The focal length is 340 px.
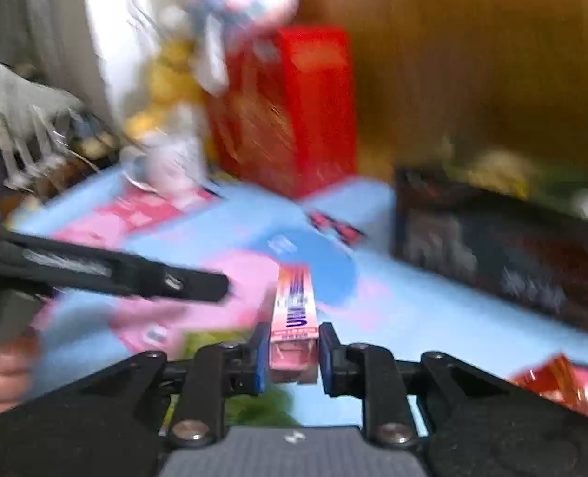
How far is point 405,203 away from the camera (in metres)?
0.254

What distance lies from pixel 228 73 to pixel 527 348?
1.376 ft

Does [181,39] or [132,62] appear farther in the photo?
[132,62]

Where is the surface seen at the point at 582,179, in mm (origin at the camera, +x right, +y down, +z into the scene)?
(277, -59, 243)

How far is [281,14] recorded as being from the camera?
1.205 feet

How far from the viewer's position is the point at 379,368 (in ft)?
0.266

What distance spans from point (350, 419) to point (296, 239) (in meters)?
0.188

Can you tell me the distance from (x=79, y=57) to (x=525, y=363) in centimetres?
102.9

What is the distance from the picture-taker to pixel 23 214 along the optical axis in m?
0.556

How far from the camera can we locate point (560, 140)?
263mm

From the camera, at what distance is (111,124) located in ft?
2.316

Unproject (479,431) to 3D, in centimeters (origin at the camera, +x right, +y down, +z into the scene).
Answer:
(3.5, 3.6, 5.0)

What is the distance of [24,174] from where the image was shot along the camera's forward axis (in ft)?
2.015

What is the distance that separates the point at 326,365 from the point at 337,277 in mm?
177

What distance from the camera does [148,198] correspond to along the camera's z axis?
0.469 m

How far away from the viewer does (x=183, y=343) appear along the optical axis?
0.233 meters

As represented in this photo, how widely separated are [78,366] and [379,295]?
0.242 meters

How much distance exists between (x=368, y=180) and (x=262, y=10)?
25.1 centimetres

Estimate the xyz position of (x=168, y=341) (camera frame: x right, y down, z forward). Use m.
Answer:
(-0.093, 0.076, 0.237)

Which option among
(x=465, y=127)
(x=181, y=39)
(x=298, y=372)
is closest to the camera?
(x=298, y=372)

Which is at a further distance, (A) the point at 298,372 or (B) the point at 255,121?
(B) the point at 255,121

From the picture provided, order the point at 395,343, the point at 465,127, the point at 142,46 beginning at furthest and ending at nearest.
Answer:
the point at 142,46, the point at 465,127, the point at 395,343

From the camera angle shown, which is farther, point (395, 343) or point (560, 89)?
point (560, 89)
